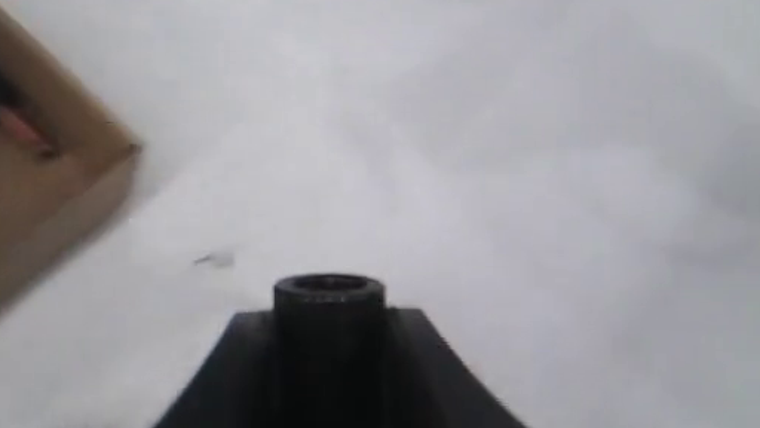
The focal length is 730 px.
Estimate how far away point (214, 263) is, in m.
0.304
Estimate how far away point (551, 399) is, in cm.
32.0
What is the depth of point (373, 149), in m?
0.338
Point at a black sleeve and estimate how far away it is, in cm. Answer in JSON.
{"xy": [330, 419], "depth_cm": 10.3}
